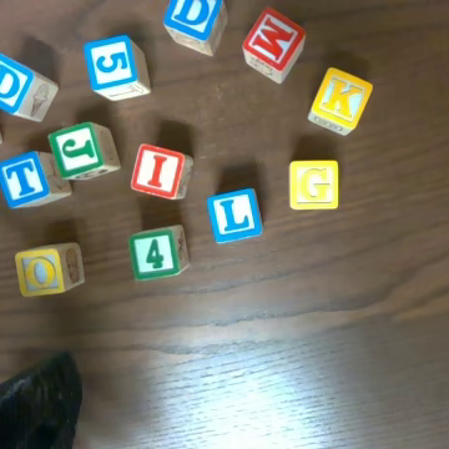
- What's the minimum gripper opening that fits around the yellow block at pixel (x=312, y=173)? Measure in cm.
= 3.0
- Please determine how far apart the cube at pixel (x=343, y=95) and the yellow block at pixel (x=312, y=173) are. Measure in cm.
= 5.2
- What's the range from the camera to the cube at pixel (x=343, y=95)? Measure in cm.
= 25.2
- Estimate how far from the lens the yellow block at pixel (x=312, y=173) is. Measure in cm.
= 25.6
